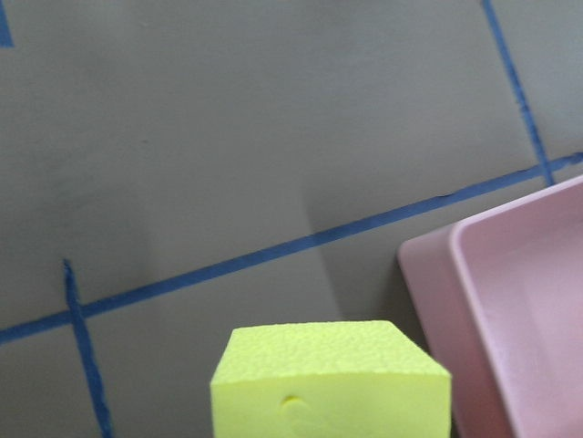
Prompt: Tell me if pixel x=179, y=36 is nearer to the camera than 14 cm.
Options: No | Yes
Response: No

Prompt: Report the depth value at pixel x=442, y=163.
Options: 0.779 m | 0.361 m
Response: 0.361 m

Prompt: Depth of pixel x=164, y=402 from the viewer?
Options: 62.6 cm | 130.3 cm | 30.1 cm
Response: 30.1 cm

